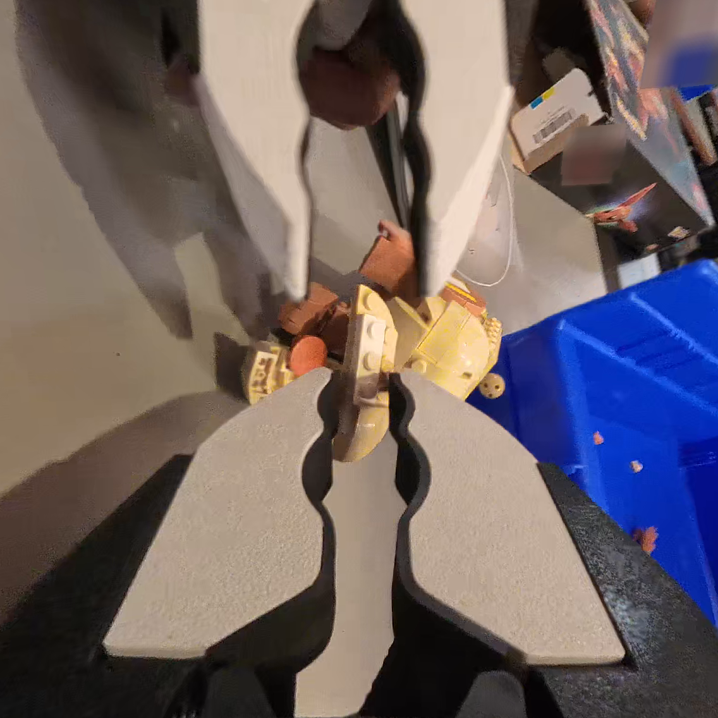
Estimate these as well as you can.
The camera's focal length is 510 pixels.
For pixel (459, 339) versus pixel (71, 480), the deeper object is pixel (459, 339).
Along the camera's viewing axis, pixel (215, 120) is 12.8 centimeters out.
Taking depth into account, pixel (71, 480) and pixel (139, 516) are 7.8 centimeters apart.
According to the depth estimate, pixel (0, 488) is 13.1 centimeters from the camera.
